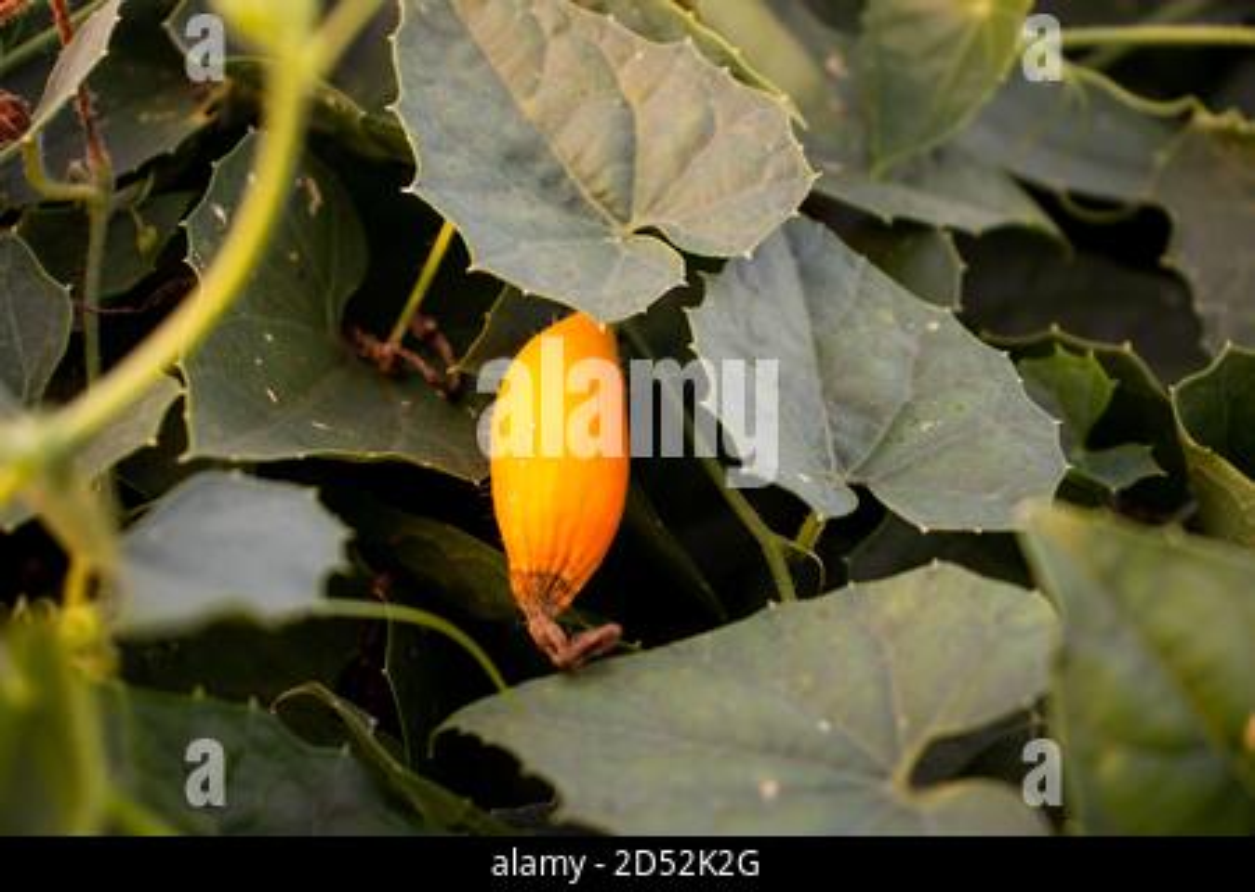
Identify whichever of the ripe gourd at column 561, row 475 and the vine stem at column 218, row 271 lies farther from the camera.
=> ripe gourd
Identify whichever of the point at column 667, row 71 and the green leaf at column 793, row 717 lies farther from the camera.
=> point at column 667, row 71
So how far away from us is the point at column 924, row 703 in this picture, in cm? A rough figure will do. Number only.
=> 42
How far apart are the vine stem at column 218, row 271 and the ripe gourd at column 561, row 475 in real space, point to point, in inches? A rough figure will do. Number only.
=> 4
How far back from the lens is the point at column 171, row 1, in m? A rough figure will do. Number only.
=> 0.54
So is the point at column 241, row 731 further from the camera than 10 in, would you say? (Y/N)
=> Y.
